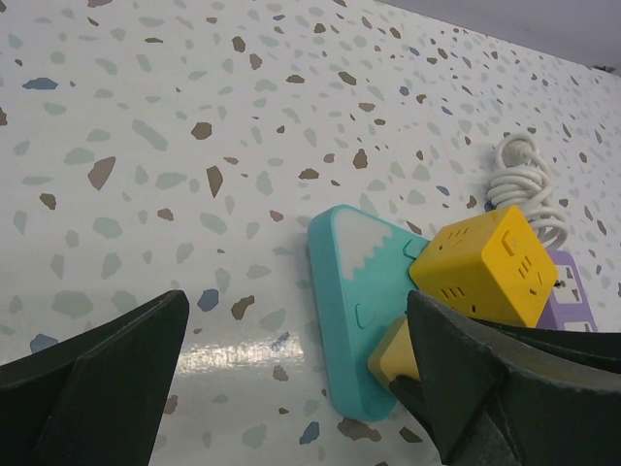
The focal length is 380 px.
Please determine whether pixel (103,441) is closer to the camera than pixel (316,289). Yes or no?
Yes.
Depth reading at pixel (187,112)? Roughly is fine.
29 cm.
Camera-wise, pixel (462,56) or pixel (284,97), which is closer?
Pixel (284,97).
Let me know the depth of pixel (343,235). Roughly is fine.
24 cm.
